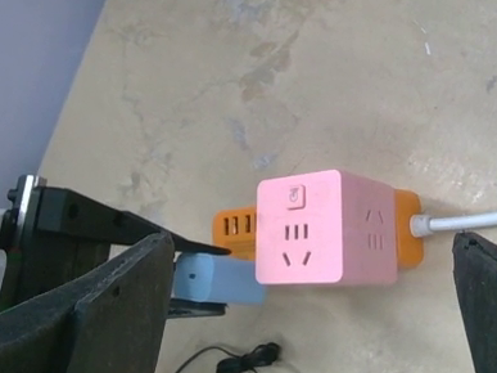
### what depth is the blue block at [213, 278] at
12.7 in

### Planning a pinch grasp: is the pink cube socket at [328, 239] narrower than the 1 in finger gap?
no

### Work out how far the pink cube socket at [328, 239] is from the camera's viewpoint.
11.4 in

